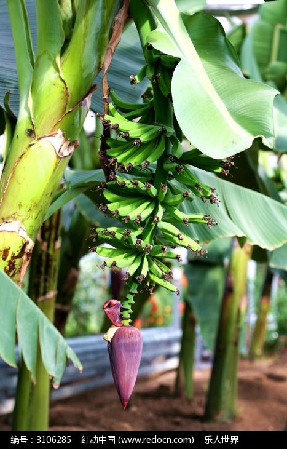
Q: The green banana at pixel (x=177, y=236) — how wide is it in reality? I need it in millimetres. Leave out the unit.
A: 31
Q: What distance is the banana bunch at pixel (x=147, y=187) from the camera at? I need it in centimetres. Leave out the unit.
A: 184.0
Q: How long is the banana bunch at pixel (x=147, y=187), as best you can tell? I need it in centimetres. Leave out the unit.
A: 71.2
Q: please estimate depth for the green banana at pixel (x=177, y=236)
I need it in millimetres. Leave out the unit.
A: 1852
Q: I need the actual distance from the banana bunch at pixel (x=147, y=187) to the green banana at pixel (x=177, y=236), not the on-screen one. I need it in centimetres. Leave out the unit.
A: 14.9
